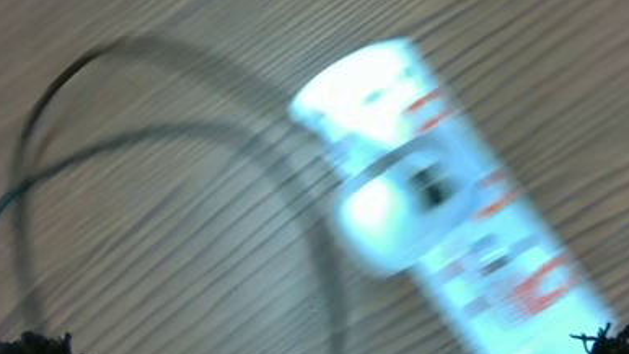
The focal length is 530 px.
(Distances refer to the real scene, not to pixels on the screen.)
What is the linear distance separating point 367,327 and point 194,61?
0.612ft

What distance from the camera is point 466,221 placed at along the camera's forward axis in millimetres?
272

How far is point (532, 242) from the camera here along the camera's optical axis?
0.886 ft

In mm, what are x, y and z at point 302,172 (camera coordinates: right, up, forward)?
(-7, 3, 309)

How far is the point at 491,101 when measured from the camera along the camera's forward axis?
0.968 feet

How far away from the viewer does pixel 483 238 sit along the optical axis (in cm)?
27.0

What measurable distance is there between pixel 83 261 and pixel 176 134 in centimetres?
9.7

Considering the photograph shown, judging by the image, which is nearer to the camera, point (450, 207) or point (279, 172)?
point (450, 207)

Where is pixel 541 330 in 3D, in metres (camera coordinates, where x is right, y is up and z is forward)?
(0.116, -0.078, 0.267)

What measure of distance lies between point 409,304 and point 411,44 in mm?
148

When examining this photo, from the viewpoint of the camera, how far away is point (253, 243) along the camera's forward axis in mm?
313

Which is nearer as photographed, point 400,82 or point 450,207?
point 450,207

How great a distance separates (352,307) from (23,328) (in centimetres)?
20.4

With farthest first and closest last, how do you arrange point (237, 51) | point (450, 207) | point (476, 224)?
point (237, 51)
point (476, 224)
point (450, 207)

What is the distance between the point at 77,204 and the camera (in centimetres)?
32.7

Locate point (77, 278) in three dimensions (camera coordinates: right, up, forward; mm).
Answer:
(-144, -62, 327)

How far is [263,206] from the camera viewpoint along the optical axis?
1.026ft

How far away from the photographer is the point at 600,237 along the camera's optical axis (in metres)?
0.29

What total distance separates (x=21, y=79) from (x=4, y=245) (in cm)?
10.4

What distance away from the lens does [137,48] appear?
322mm

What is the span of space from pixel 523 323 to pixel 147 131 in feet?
0.78

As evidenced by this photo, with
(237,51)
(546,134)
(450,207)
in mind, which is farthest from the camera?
(237,51)

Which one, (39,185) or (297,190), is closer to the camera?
(297,190)
